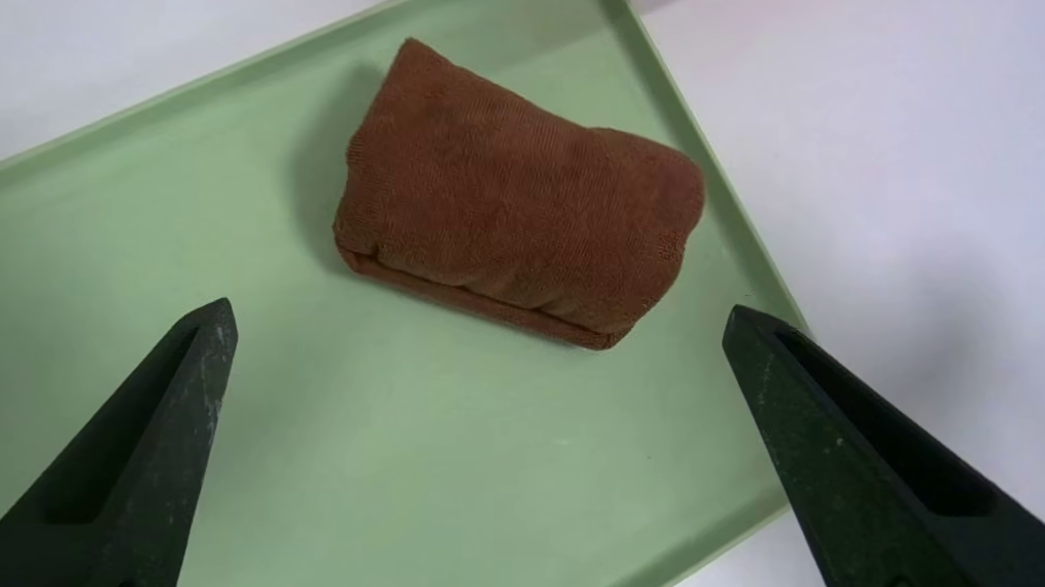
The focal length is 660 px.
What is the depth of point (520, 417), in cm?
27.6
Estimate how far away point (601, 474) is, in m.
0.278
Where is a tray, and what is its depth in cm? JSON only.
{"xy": [481, 478], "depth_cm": 27.1}
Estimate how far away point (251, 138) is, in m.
0.274
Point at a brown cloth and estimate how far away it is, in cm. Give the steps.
Pixel: (516, 212)
Opposite edges: (350, 141), (674, 278)
Size in the image = √((674 − 350)² + (278 − 141)²) = 352 px
Physical size ≈ 12.3 cm
Distance from the camera = focal length × physical size / size in the image = 660 × 12.3 / 352 = 23.1 cm
